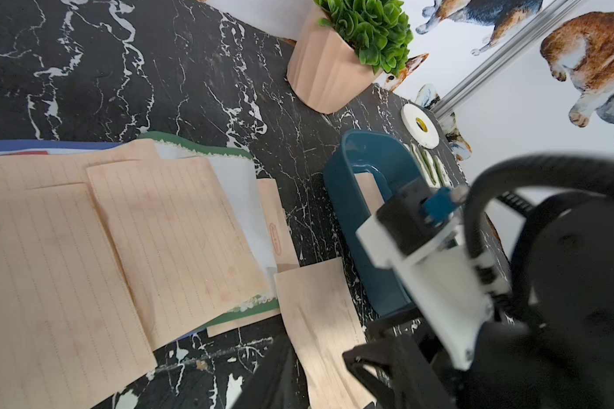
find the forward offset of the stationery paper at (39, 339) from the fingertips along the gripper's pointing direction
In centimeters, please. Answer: 5.2
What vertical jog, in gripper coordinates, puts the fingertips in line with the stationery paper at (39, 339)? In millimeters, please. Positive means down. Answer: 64
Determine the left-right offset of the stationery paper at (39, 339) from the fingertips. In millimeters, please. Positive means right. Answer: -177
